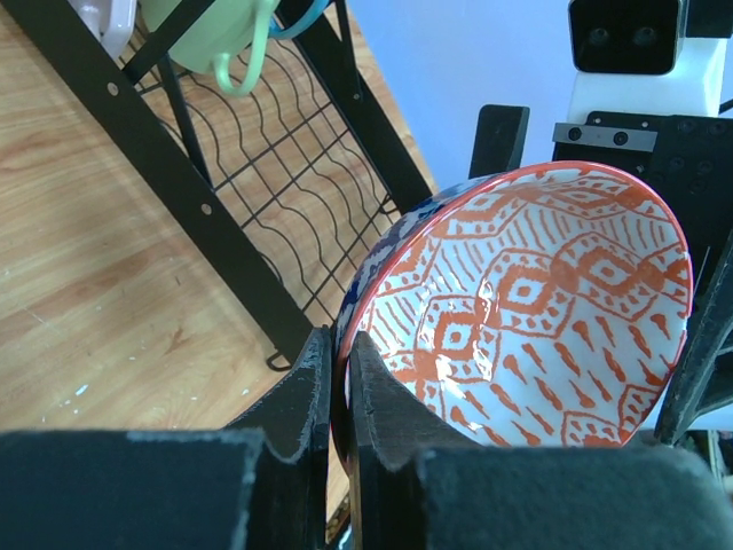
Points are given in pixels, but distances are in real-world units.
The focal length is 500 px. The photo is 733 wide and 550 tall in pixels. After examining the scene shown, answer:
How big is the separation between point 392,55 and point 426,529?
830mm

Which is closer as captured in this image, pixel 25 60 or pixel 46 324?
pixel 46 324

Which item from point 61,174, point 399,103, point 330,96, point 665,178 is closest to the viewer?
point 665,178

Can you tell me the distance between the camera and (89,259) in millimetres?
327

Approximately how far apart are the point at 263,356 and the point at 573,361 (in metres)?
0.29

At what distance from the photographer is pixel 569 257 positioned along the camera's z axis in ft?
0.57

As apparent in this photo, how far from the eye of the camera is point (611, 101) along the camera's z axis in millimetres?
229

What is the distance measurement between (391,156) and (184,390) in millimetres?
358

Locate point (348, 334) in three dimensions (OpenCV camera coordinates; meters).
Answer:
(-0.005, 0.015, 0.126)

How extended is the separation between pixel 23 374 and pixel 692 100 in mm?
368

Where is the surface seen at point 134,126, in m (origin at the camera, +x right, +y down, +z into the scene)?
(-0.156, -0.100, 0.326)

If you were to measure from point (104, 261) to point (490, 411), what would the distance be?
28.0 centimetres

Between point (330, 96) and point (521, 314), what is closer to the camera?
point (521, 314)

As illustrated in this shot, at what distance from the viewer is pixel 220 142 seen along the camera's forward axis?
447 mm

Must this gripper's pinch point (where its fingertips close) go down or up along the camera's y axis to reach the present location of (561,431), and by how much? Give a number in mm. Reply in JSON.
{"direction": "down", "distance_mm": 36}

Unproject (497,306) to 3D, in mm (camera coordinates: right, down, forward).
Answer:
(47, 11, 182)

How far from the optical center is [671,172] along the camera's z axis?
0.21 m

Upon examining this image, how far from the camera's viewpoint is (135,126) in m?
0.33

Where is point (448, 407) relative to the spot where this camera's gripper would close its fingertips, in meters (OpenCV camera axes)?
(0.036, 0.028, 0.028)

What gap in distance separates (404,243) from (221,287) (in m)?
0.30

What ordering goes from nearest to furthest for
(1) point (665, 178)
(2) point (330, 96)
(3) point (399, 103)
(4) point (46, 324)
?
(1) point (665, 178), (4) point (46, 324), (2) point (330, 96), (3) point (399, 103)

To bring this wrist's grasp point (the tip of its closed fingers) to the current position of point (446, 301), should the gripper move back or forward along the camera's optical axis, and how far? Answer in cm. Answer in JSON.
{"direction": "forward", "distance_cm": 2.9}

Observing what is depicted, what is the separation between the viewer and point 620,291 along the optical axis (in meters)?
0.17

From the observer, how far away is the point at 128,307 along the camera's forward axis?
1.112 feet

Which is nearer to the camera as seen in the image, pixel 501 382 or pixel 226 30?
pixel 501 382

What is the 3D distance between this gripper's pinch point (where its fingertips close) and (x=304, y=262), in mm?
344

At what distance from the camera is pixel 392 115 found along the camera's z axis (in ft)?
2.40
